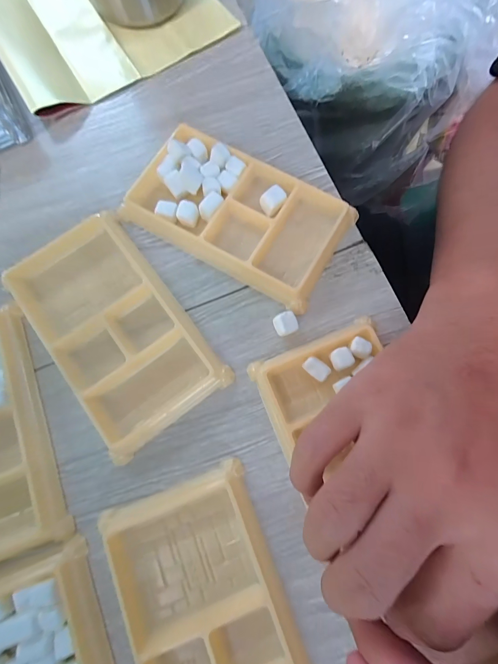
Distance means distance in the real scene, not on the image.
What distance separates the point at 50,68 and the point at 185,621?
17.31 inches

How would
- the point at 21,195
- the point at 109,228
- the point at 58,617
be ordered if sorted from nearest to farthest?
the point at 58,617 → the point at 109,228 → the point at 21,195

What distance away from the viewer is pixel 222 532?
0.155 metres

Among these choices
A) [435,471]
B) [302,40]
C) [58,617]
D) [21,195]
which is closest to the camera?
[435,471]

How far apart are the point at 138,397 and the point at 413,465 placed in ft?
0.478

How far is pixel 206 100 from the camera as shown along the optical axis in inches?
8.89

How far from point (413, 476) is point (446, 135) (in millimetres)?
592

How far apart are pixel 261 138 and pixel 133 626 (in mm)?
294

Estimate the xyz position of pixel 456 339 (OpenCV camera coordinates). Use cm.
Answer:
(8.7, 0.4, 11.8)

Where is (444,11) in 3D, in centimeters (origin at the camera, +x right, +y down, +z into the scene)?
(25.3, -40.9, 38.1)

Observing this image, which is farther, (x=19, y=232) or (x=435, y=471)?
(x=19, y=232)

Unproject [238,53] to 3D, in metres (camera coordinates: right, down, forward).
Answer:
(-0.007, -0.211, 0.234)

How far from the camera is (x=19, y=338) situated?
185mm

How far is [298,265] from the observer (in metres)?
0.189

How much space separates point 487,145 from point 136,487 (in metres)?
0.302

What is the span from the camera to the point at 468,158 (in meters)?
0.199

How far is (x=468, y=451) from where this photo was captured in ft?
0.310

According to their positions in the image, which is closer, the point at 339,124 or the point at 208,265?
the point at 208,265

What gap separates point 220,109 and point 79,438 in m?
0.240

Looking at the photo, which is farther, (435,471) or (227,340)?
(227,340)

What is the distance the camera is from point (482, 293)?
125 millimetres

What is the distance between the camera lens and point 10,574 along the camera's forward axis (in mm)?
152

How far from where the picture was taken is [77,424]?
17.5 cm
